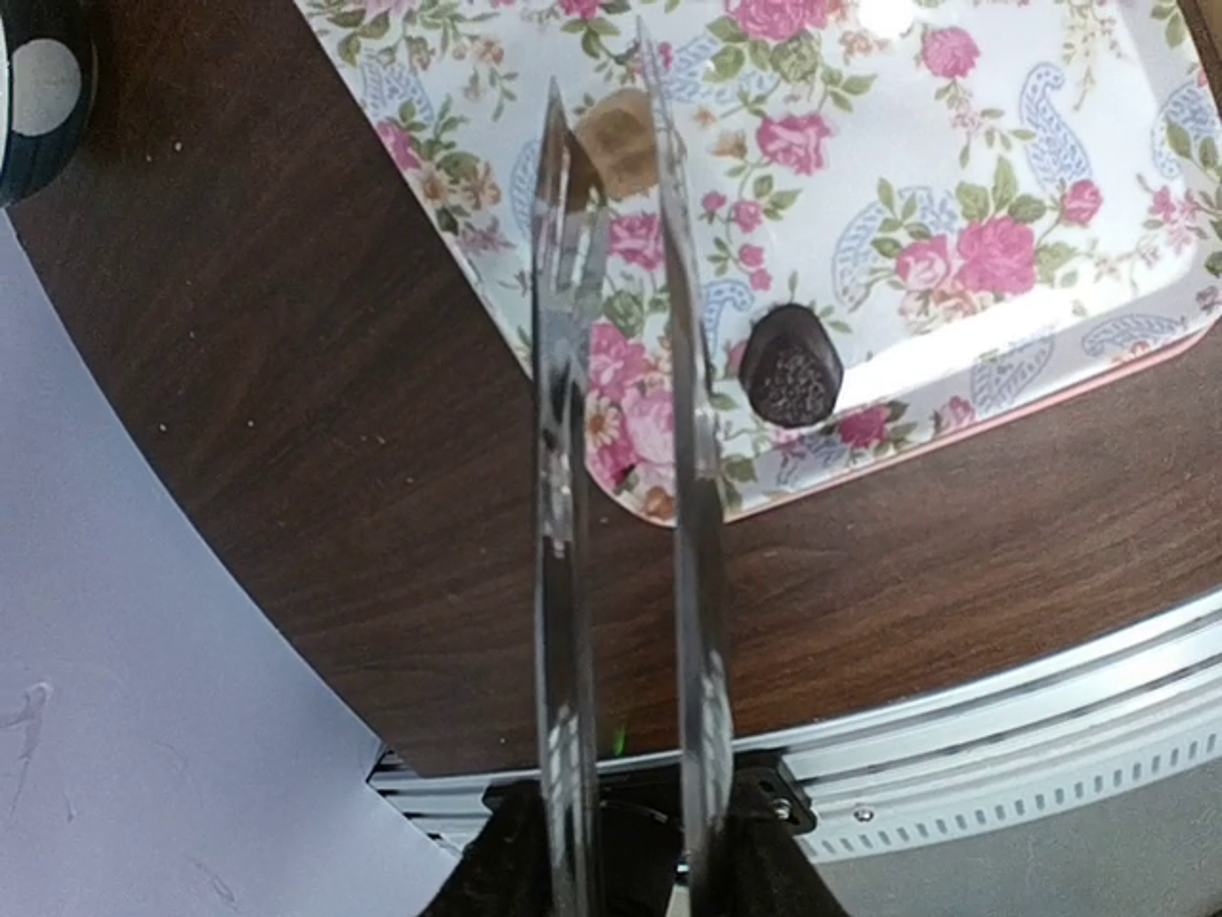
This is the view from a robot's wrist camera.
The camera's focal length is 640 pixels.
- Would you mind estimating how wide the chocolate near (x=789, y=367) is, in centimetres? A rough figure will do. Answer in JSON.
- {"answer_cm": 3}
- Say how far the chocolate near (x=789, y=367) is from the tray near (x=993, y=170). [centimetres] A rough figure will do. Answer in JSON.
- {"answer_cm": 8}
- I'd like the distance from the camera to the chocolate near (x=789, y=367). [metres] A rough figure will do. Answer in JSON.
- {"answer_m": 0.17}
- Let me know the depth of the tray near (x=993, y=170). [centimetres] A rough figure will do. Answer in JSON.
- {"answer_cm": 14}
